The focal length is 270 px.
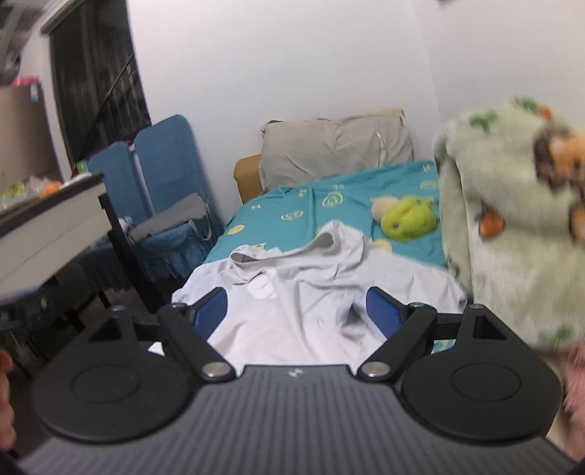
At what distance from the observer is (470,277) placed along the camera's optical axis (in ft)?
1.092

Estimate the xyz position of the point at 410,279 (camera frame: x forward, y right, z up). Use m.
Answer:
(0.432, 0.190, -0.085)

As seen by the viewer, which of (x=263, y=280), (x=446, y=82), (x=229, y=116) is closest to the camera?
(x=263, y=280)

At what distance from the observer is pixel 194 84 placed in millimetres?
1216

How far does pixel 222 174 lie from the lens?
1408mm

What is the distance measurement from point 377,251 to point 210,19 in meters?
1.399

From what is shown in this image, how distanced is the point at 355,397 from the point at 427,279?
0.422 m

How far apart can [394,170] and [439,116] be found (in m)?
0.543

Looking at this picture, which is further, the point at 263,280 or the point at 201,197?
the point at 201,197

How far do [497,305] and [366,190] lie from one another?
71.9 centimetres

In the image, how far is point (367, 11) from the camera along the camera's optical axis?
1011 millimetres

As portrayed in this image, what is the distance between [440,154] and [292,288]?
1.162 feet

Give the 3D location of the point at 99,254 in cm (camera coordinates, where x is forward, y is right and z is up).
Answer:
(110.6, -100.5, -12.5)

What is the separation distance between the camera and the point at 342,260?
1.723 ft

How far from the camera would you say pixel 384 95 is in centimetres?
119.1

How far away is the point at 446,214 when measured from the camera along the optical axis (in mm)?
412

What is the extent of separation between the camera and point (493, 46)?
0.589 metres

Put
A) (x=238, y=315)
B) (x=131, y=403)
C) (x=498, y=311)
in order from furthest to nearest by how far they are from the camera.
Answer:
(x=238, y=315) > (x=498, y=311) > (x=131, y=403)

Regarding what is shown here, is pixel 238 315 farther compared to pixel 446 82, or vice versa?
pixel 446 82

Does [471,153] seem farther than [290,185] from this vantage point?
No

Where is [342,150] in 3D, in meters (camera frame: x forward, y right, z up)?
(1.085, 0.181, 0.327)

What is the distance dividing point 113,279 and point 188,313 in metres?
1.456

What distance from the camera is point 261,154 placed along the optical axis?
3.983ft
